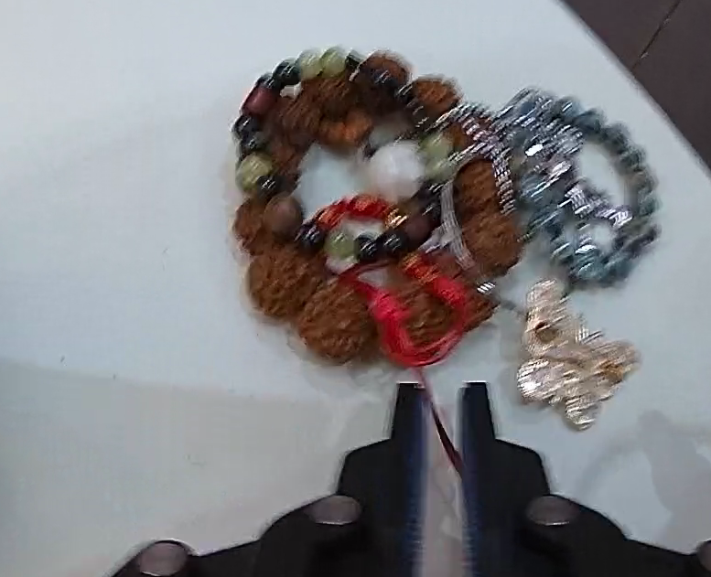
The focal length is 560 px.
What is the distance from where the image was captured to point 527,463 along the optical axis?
0.093m

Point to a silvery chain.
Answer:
(479, 160)

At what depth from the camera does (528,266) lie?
0.161m

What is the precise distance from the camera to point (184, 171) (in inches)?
6.49

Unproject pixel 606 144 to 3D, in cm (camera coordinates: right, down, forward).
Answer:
(8.9, -5.1, 18.2)

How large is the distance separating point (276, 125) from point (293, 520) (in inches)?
4.34

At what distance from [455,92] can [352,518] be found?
13.2cm

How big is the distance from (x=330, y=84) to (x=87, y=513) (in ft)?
0.446

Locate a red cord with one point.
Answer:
[415,325]

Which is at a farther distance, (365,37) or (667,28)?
(667,28)

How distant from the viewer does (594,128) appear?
179 mm

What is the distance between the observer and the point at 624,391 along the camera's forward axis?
0.476 feet

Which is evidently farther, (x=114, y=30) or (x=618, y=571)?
(x=114, y=30)

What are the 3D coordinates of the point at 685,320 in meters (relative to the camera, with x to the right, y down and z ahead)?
(0.103, 0.011, 0.155)

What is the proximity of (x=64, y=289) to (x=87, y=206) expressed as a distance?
0.090 feet

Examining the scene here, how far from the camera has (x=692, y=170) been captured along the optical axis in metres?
0.180

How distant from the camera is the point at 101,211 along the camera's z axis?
157 mm

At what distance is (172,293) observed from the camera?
0.486 feet

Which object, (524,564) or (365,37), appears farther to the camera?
(365,37)
